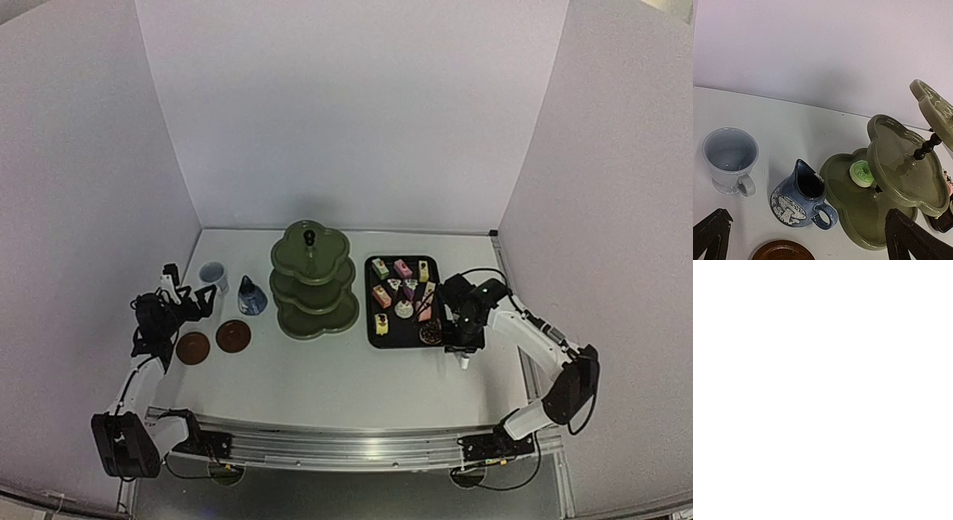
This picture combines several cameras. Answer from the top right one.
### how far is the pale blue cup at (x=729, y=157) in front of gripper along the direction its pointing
about 18.7 centimeters

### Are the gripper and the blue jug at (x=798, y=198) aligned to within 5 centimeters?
no

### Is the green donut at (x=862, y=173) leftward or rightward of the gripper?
right

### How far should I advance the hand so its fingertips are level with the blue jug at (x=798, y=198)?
about 13.0 centimeters

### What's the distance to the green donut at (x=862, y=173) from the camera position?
about 40.5 centimeters

